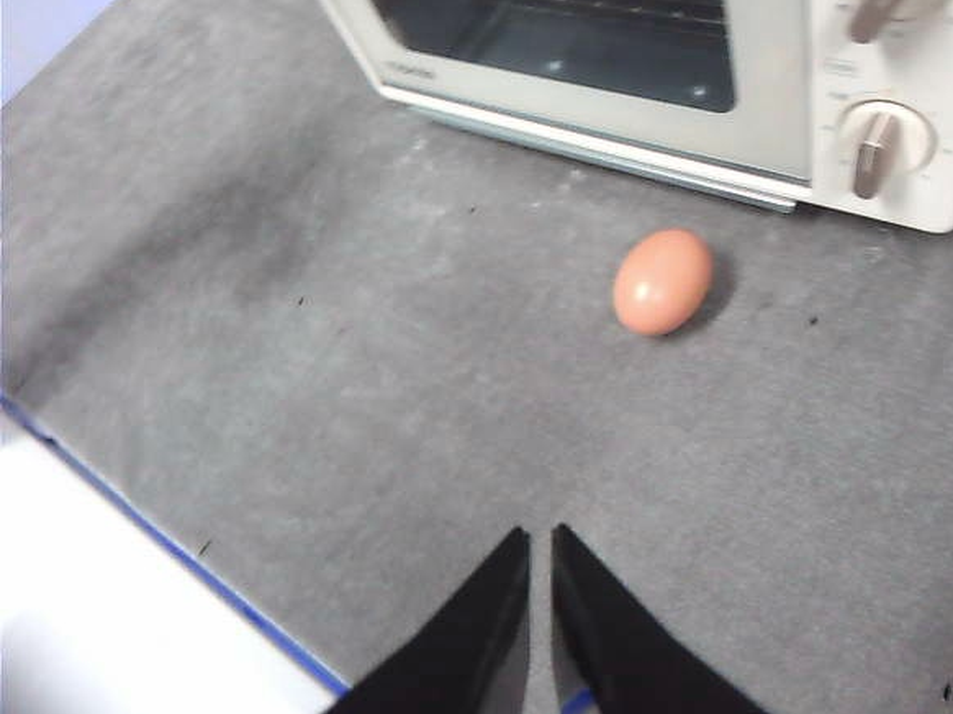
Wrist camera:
For this frame, decide whether the end effector is aligned with the egg near (663, 275) to within 0.03 meters. (Y/N)
Answer:
N.
What is the depth value of the egg near (663, 275)?
Answer:
It's about 0.350 meters away.
